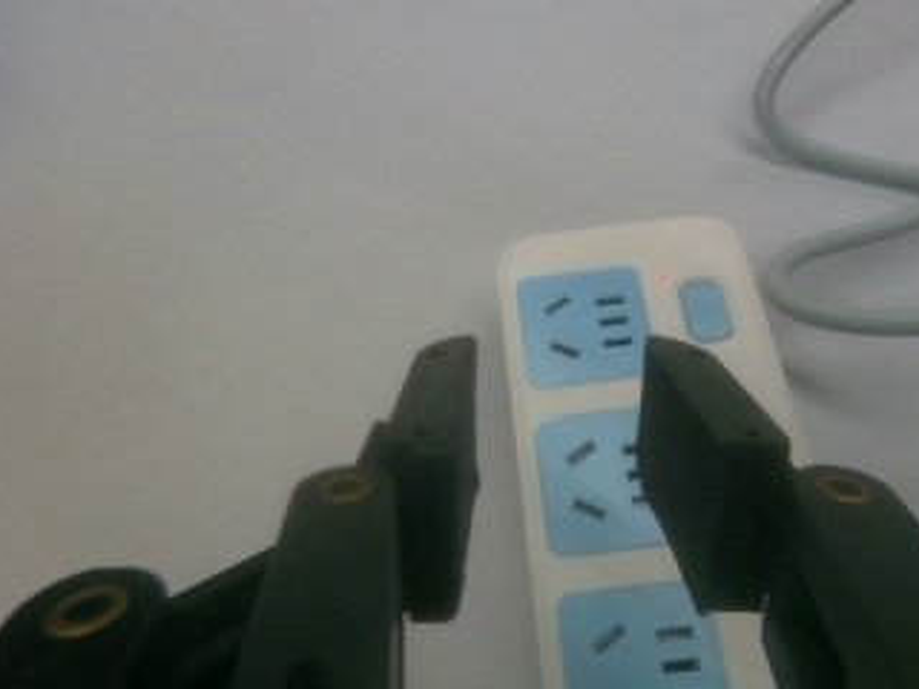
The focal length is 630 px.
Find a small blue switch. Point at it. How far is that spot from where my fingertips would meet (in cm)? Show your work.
Where the fingertips would meet: at (553, 380), depth ≈ 11.2 cm
Small blue switch: at (707, 308), depth ≈ 16.8 cm
Forward = object depth − fingertip depth = 16.8 − 11.2 = 5.6 cm
Right of the fingertips ≈ 4.6 cm
Down from the fingertips ≈ -1.6 cm
Straight-line distance = √(forward² + right² + down²) = √(5.6² + 4.6² + (-1.6)²) = 7.4 cm
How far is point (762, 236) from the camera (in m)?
0.210
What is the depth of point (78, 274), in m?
0.224
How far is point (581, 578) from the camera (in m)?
0.141
